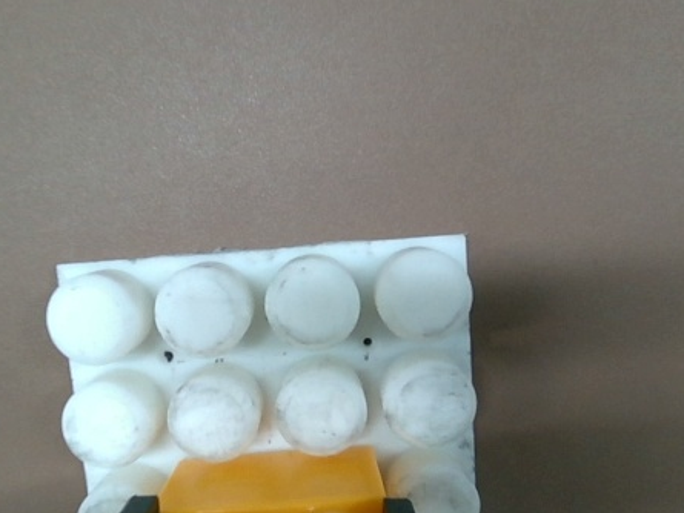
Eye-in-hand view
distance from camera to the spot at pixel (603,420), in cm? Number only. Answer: 19.9
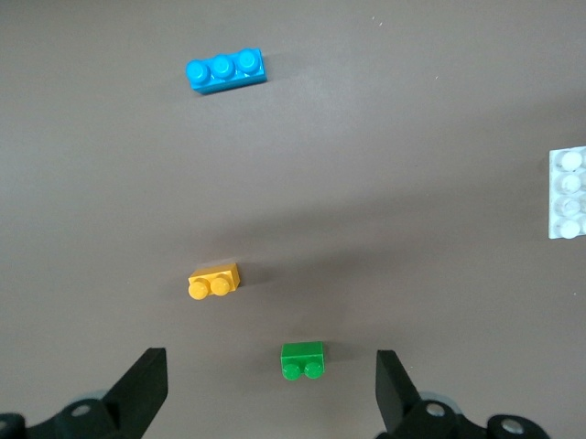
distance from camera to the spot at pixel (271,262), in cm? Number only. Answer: 53.0
